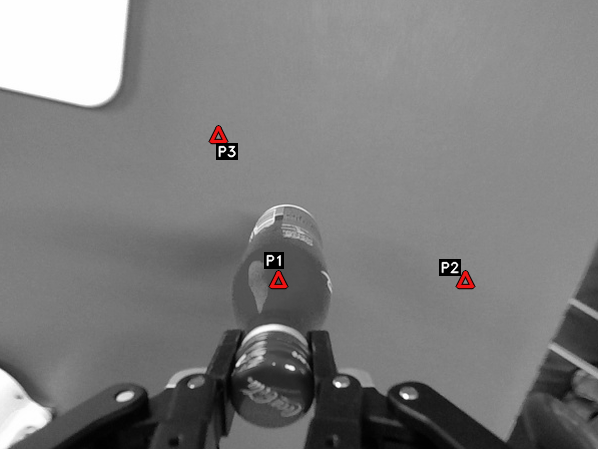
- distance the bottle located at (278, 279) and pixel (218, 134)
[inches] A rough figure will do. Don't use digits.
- ten inches
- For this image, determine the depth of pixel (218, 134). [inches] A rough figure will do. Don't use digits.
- fifteen inches
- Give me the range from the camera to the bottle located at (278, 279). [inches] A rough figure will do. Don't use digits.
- seven inches
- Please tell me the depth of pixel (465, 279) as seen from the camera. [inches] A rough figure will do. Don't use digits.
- eighteen inches
